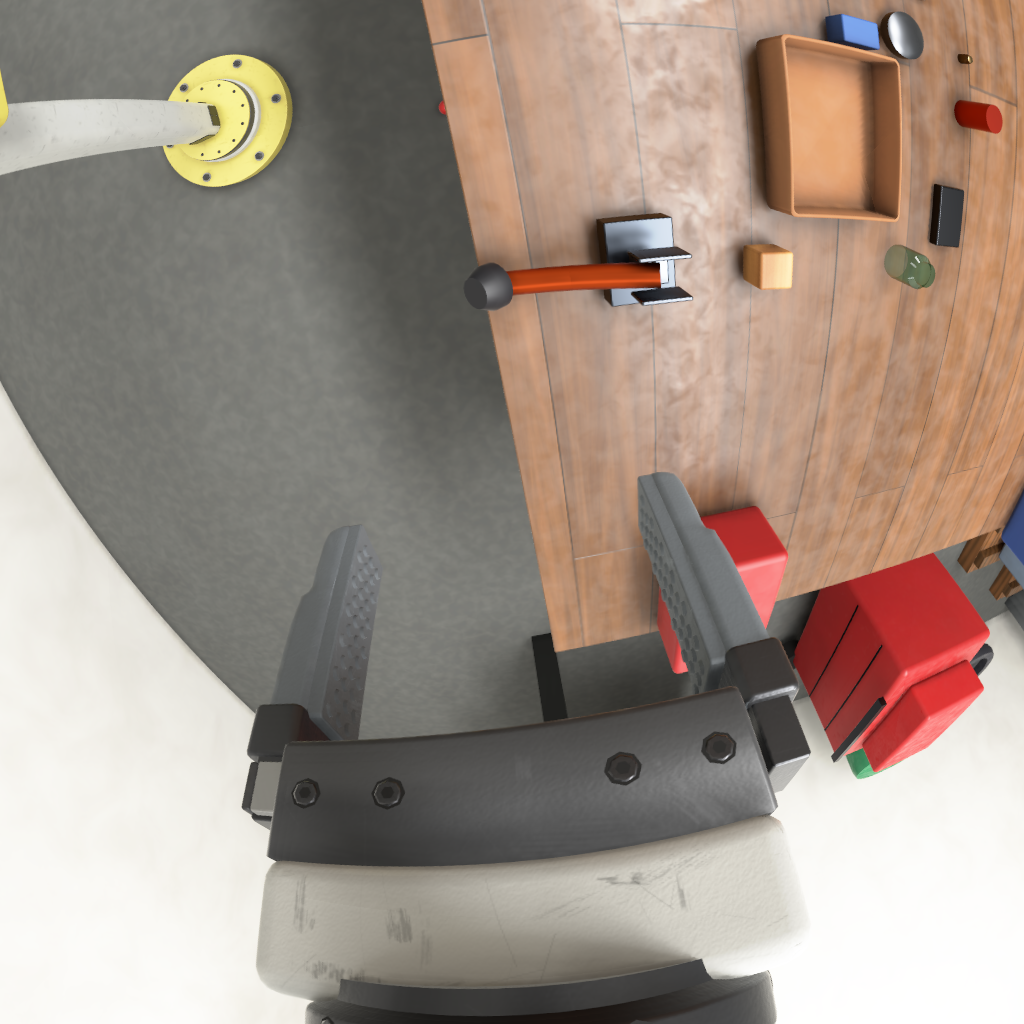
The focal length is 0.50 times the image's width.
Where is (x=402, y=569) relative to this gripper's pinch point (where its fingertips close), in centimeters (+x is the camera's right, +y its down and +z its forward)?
(-42.0, 21.9, 182.4)

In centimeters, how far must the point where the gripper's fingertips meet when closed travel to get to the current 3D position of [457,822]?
8.2

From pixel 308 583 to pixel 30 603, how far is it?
3.765 feet

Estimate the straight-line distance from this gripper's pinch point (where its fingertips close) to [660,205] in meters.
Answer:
0.542

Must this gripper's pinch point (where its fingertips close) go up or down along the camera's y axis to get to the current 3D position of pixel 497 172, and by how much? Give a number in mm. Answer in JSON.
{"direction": "up", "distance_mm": 366}

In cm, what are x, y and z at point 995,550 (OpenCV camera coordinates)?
(296.4, 23.6, 217.3)

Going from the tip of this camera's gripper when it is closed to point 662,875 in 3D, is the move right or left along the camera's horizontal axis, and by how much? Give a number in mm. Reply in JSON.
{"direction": "right", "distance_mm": 20}

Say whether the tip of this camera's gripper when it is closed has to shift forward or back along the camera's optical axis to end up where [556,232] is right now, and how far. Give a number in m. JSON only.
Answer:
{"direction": "forward", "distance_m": 0.389}

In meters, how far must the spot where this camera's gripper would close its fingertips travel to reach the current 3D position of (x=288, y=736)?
0.073

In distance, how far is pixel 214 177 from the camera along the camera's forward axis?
0.962 m

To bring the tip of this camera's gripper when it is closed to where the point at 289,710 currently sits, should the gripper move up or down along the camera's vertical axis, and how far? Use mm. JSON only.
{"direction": "down", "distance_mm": 33}

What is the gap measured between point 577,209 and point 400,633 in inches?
78.71

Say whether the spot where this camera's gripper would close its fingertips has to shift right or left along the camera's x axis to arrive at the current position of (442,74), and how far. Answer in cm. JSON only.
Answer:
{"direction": "left", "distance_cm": 6.9}

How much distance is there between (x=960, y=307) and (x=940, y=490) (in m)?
0.438

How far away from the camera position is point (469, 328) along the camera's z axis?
1.379 metres

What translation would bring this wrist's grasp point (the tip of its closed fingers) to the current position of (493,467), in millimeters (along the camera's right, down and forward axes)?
(-58, -149, 1561)

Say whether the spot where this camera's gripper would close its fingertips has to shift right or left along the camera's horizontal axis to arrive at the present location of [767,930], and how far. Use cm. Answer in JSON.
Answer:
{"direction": "right", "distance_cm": 3.1}

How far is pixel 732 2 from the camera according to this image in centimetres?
33.3

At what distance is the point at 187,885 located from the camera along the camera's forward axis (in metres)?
1.563

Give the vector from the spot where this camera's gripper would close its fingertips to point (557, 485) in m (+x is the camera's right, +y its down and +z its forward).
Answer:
(0.069, -0.042, 0.620)
